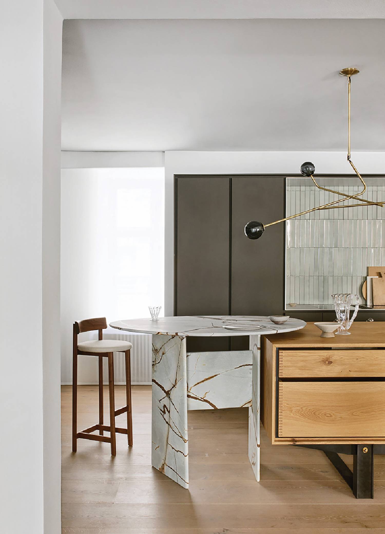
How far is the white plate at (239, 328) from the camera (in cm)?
275.2
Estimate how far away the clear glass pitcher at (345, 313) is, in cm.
290.8
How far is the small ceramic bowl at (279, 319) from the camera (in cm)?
297.5
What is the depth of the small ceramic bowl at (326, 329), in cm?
273.8
